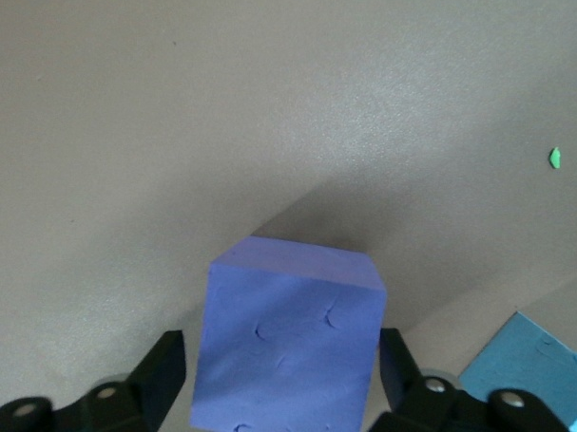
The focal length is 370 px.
From the camera's view, which side of the purple matte foam cube at column 288, row 341 faces away from the light blue foam cube at column 542, row 369, right or left, so a sideways reach there won't hit the light blue foam cube at column 542, row 369?
=> left
Consider two statements: the purple matte foam cube at column 288, row 341 is to the right of the light blue foam cube at column 542, row 369, and the purple matte foam cube at column 288, row 341 is to the left of the light blue foam cube at column 542, row 369. Which statement fails, the second claim or the first claim?
=> the first claim
